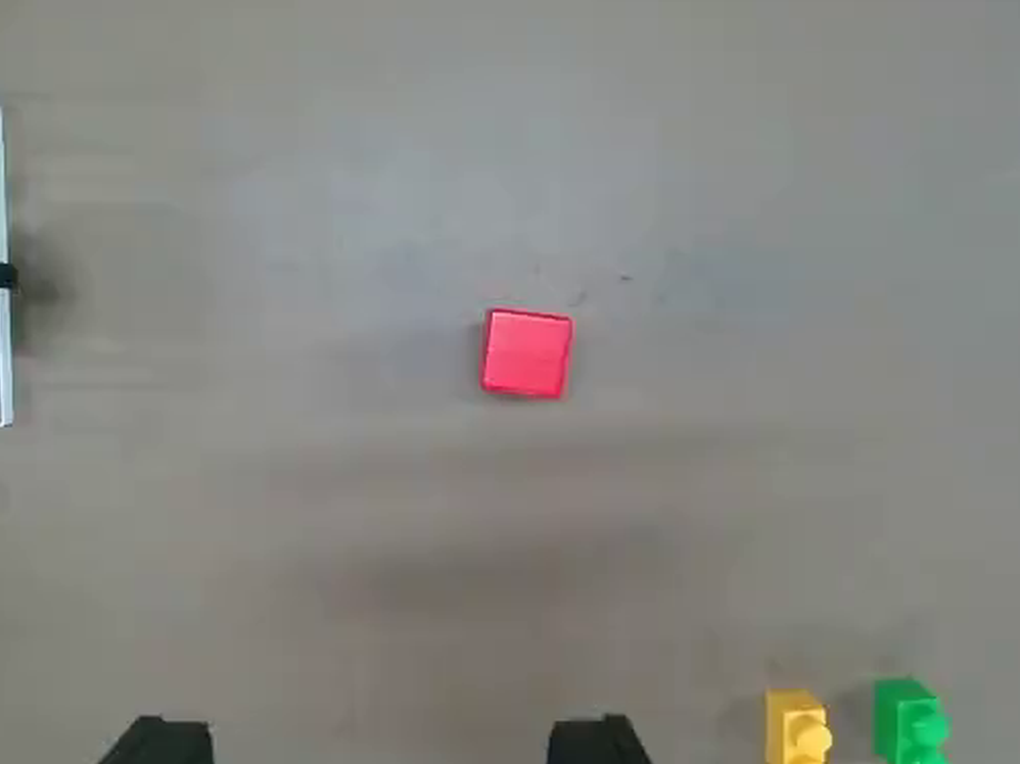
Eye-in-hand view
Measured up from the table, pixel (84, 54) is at 0.000 m.
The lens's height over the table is 0.587 m.
